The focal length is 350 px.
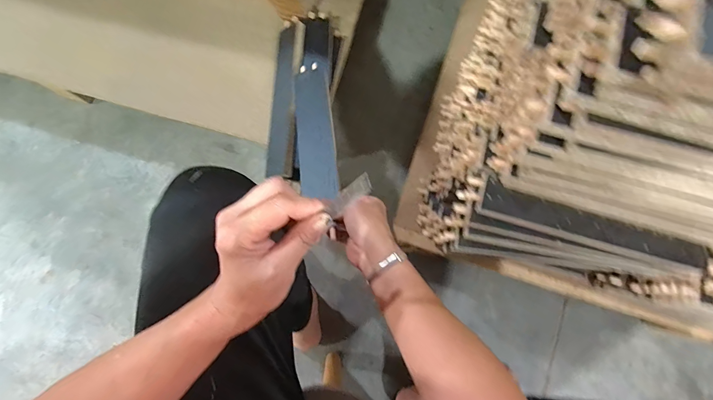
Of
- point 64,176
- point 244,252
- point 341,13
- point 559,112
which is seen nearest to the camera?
point 244,252

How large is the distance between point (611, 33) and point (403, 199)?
0.436 meters

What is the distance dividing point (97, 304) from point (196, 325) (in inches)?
23.75

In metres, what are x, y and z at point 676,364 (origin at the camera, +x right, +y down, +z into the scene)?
(0.652, 0.336, 0.726)

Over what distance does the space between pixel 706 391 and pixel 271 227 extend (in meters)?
0.974

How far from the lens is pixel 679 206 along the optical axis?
0.381 meters

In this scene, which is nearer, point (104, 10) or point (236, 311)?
point (236, 311)

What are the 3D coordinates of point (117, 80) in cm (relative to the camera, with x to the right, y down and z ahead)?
(-65.0, -32.7, 92.7)

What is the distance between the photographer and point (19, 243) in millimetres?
708

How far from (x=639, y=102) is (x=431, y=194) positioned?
385 mm

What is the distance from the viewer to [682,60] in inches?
7.55

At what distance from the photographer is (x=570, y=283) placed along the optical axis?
0.640 meters

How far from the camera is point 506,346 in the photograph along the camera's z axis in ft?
2.331

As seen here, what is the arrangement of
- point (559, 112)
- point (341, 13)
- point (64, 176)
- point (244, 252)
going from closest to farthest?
point (244, 252), point (559, 112), point (341, 13), point (64, 176)

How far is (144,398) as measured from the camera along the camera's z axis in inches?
11.00

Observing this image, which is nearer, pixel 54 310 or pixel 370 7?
pixel 54 310

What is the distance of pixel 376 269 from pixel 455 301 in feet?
1.329

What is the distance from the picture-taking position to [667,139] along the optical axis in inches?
10.81

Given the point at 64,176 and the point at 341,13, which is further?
the point at 64,176

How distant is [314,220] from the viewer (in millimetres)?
272

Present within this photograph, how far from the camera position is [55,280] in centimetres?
70.3

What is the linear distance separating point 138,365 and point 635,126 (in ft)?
1.427

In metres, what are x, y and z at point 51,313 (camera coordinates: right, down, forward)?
(-0.618, 0.231, 0.690)
